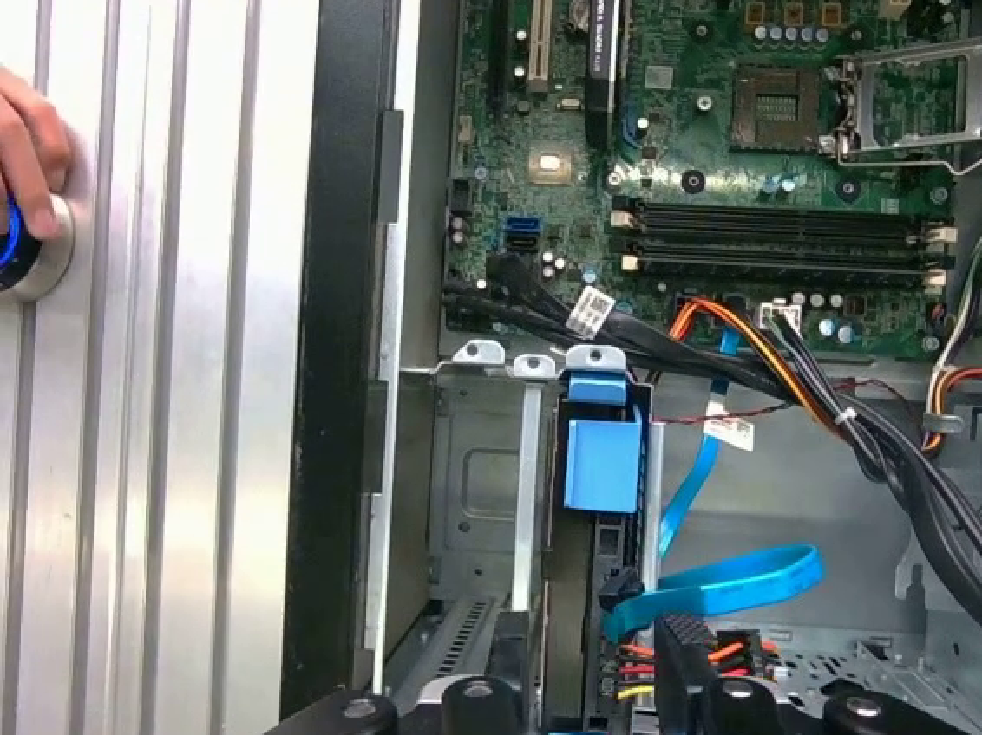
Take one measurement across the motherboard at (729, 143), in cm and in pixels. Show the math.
True size ≈ 24.0 cm
Edges: (455, 124), (957, 159)
Apparent size = √((957 - 455)² + (159 - 124)²) = 503 px
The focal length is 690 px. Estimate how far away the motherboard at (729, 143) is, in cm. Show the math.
Depth = focal length · true size / apparent size = 690 · 24.0 / 503 = 32.9 cm
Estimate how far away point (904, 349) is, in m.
0.33
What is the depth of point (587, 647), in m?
0.20
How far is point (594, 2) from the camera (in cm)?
27.2
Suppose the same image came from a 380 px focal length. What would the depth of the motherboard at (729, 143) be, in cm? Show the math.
Depth = focal length · true size / apparent size = 380 · 24.0 / 503 = 18.1 cm
